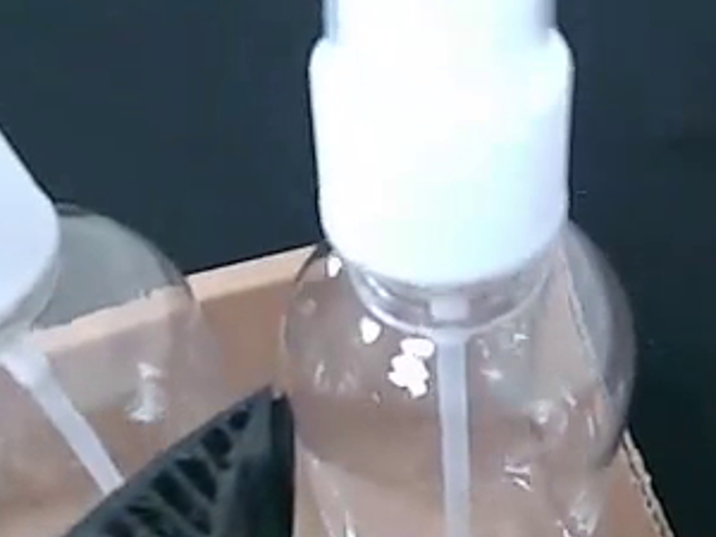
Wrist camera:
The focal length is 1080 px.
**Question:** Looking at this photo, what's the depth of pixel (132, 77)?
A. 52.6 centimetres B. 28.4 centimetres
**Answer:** B

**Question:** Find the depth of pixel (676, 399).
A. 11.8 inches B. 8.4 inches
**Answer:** B

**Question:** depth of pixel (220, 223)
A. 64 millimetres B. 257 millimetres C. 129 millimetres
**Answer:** B

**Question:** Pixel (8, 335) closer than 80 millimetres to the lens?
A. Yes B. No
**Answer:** B

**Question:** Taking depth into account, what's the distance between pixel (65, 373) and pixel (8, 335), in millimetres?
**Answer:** 9 millimetres

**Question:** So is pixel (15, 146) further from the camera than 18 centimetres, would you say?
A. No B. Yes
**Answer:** B

